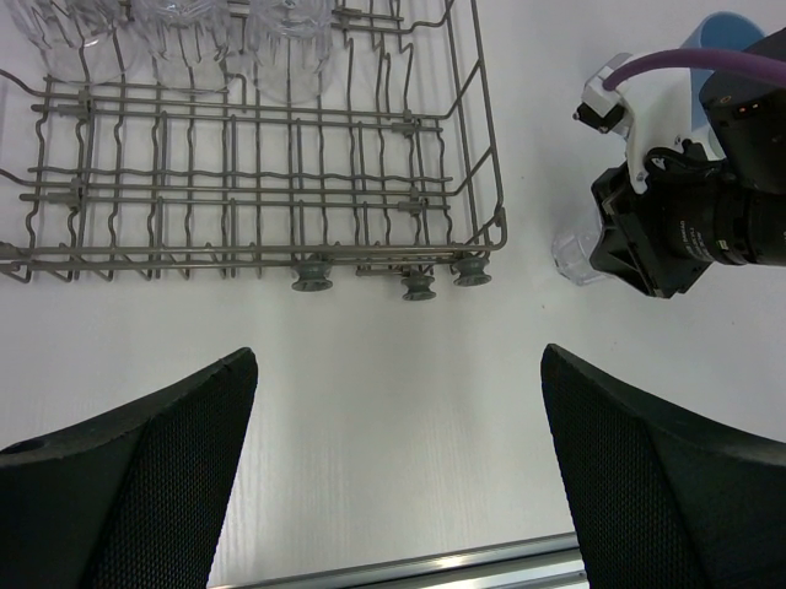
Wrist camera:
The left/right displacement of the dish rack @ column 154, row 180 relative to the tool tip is 209 mm to the left.
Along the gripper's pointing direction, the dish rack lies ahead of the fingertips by 257 mm.
